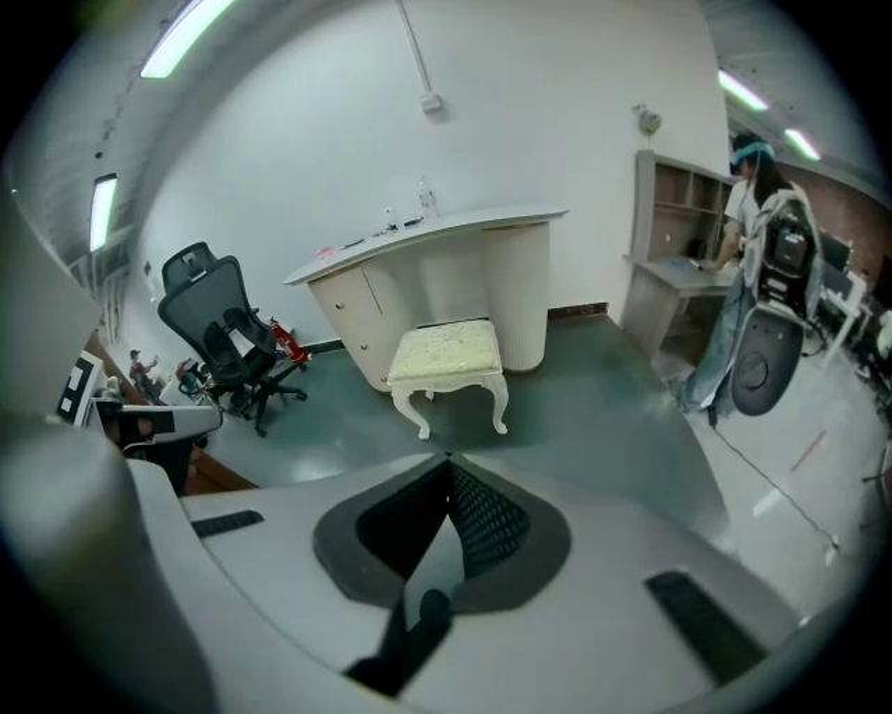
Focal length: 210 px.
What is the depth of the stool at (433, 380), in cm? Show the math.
Physical span: about 35.9 cm
Opposite edges: (389, 384), (502, 376)
Apparent span = sqrt((502 - 389)^2 + (384 - 376)^2) = 113 px
Distance from the camera = focal length * physical span / apparent span = 210 * 35.9 / 113 = 66.7 cm
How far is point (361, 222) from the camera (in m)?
1.031
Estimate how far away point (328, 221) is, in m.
1.018
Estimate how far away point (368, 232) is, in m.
1.066
